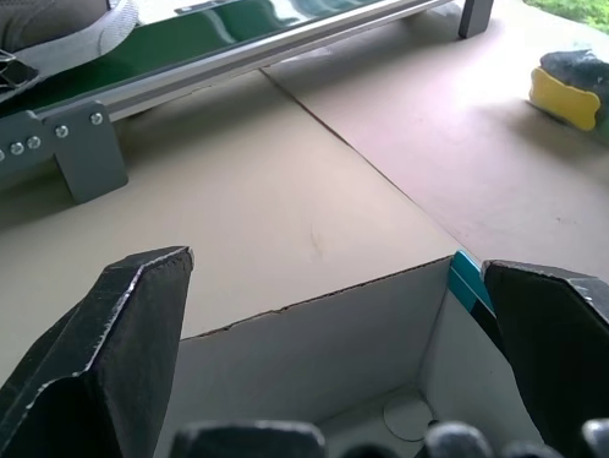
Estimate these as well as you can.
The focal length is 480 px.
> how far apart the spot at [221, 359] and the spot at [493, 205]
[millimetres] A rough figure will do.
259
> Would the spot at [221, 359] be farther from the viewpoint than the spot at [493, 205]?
no
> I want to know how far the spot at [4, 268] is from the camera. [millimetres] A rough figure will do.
293
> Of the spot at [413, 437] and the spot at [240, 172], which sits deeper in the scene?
spot at [240, 172]
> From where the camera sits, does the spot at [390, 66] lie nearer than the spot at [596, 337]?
no
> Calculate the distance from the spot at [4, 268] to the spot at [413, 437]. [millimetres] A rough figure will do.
256
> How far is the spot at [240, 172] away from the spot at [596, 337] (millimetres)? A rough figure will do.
333
